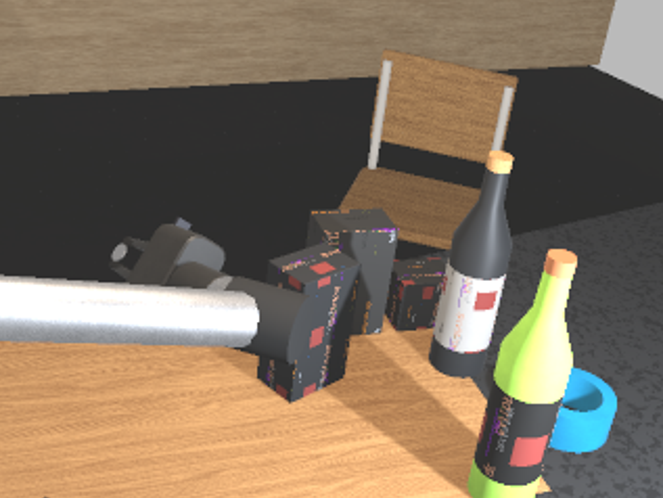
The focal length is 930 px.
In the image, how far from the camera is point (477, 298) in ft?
3.780

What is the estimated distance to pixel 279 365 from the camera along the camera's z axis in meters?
1.125

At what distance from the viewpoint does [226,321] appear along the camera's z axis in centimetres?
88.5

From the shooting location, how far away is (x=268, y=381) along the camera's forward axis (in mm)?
1150

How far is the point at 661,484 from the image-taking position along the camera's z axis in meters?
1.063

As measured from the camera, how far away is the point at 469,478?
1025mm

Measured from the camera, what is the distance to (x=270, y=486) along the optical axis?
100.4cm

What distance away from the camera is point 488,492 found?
3.255ft

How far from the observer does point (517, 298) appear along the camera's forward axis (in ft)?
4.632

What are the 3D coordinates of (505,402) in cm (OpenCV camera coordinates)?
(17.7, 15.8, 94.1)
